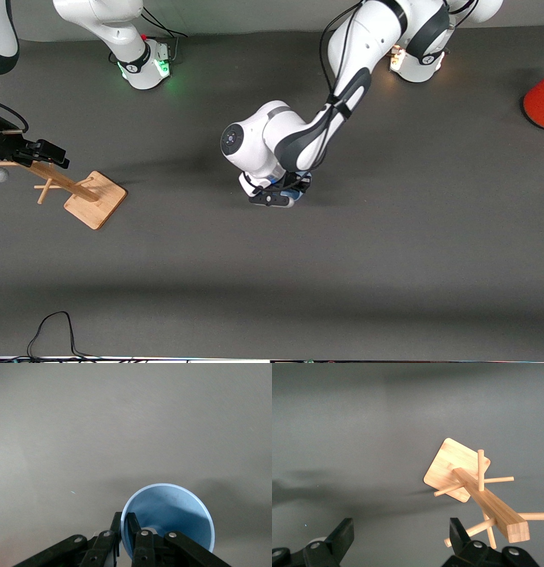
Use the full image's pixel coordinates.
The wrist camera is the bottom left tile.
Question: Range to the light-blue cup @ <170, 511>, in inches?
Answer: The camera is 7.4 in from the light-blue cup @ <170, 511>.

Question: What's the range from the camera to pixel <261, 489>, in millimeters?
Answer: Close to 201 mm.

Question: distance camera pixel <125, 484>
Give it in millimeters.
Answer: It's 289 mm away.

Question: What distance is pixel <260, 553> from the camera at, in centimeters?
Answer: Depth: 21.4 cm.

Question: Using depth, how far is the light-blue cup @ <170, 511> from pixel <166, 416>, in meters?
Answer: Looks like 0.132 m.

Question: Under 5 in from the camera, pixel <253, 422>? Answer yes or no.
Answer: No

